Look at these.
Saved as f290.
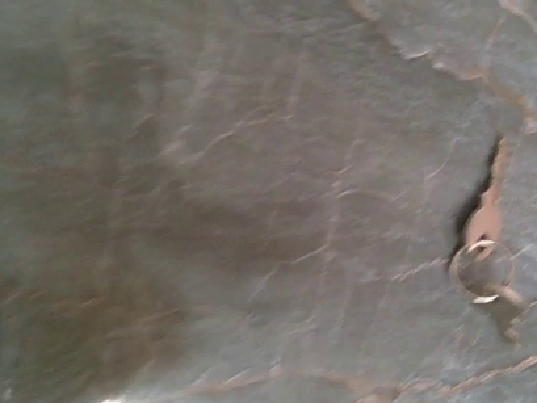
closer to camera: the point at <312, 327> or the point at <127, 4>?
The point at <127, 4> is the nearer one.

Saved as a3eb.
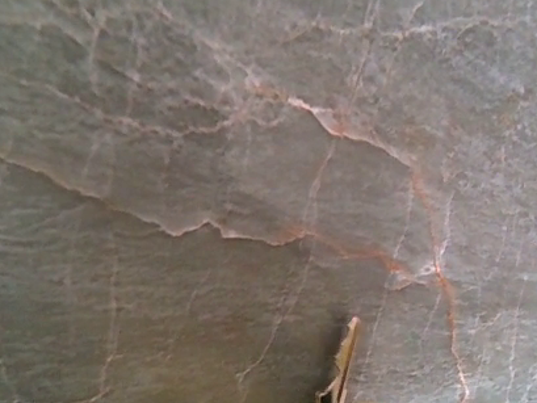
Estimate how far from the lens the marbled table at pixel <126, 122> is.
Depth: 7.1 cm.

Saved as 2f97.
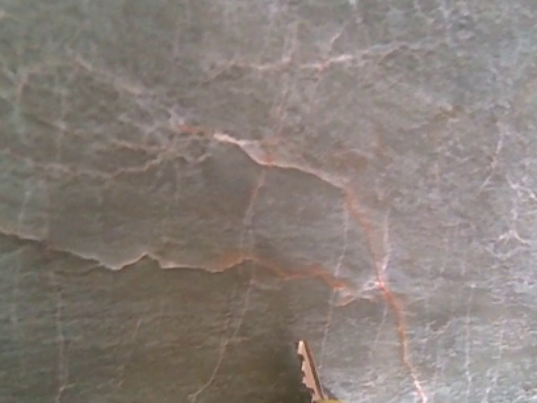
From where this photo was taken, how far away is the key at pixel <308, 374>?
The key at pixel <308, 374> sits about 9.6 cm away.

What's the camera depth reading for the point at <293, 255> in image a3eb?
About 8.3 cm from the camera.

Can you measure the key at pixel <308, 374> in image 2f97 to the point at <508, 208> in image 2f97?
That's roughly 5.2 cm.

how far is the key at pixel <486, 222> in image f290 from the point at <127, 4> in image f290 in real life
Approximately 9.6 cm.

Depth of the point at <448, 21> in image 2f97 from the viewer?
About 8.7 cm from the camera.

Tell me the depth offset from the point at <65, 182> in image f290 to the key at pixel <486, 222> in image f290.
The key at pixel <486, 222> in image f290 is 3.3 cm farther back.

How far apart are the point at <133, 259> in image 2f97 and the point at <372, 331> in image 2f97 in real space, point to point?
Close to 4.7 cm.

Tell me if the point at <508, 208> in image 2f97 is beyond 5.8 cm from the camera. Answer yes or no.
Yes

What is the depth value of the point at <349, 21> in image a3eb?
It's 7.6 cm away.

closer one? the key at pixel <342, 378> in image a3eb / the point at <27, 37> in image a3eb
the point at <27, 37> in image a3eb

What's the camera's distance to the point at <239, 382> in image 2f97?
Somewhere near 9.2 cm.

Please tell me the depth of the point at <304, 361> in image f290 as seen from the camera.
I'd say 11.9 cm.

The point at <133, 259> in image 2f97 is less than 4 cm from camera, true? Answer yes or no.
No

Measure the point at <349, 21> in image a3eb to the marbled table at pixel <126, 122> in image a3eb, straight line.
Looks like 3.5 cm.

